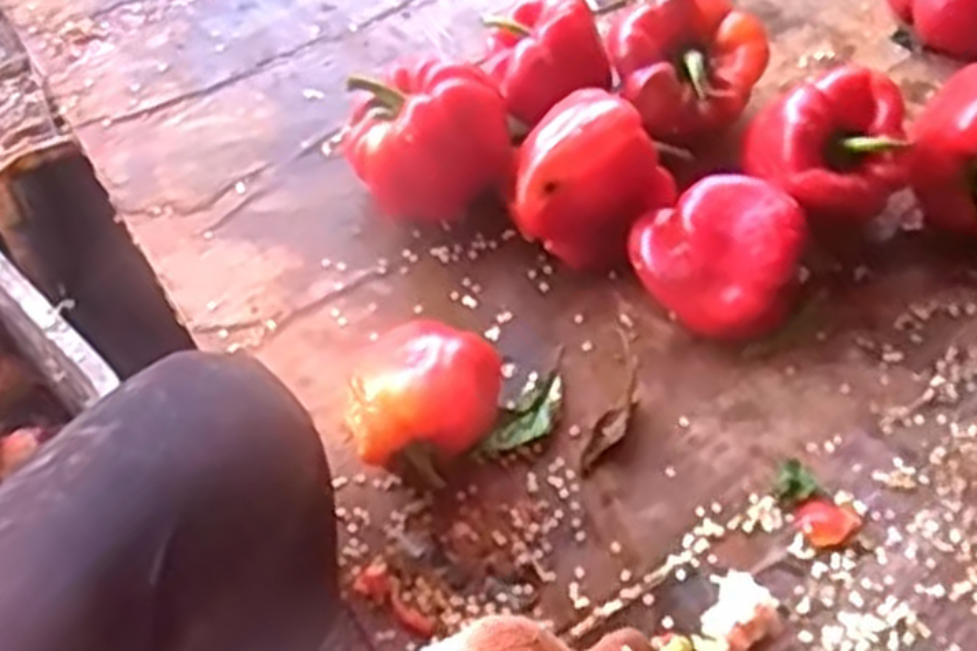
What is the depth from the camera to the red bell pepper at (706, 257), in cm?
62.6
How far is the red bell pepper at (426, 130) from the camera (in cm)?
67.2
